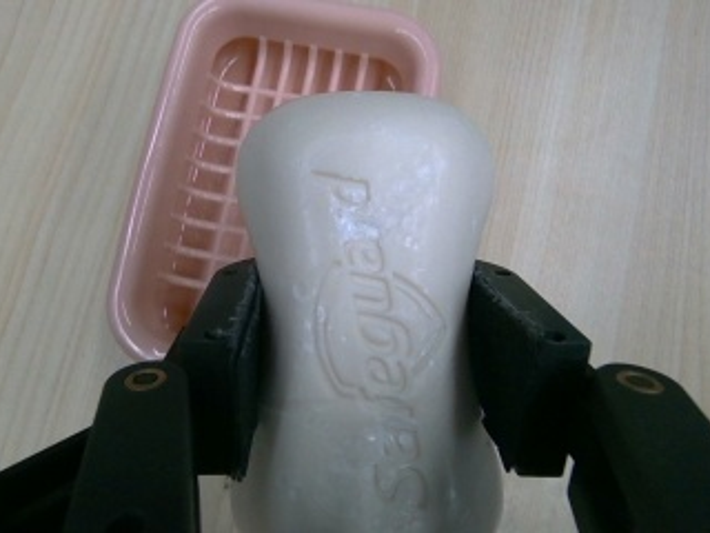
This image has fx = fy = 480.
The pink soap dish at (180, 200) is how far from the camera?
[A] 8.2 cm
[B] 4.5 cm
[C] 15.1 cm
[C]
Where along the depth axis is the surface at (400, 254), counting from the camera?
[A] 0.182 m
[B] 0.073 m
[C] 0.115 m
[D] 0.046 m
[B]
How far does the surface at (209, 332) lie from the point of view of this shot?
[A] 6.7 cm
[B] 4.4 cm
[A]
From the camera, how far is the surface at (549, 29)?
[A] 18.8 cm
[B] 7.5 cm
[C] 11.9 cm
[A]
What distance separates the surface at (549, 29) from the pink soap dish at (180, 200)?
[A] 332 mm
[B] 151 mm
[B]
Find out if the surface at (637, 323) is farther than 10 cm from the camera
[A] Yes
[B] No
[A]
